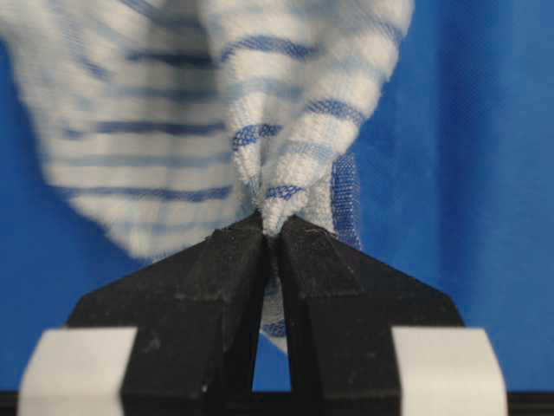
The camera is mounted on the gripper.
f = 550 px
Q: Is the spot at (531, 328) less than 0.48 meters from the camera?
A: yes
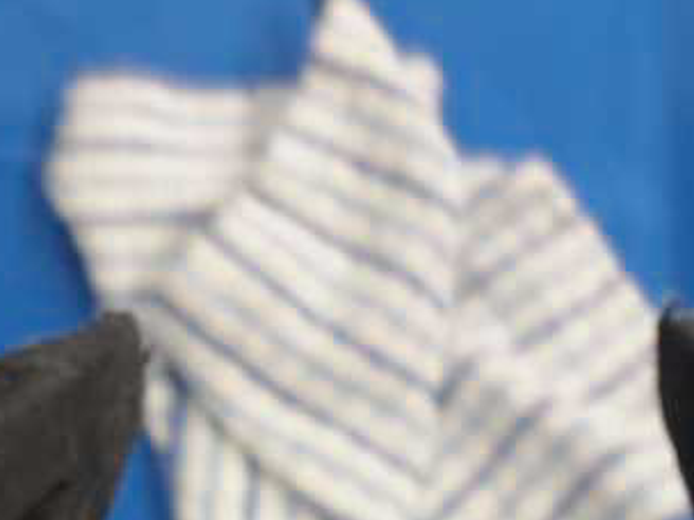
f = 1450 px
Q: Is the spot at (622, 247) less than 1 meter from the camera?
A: yes
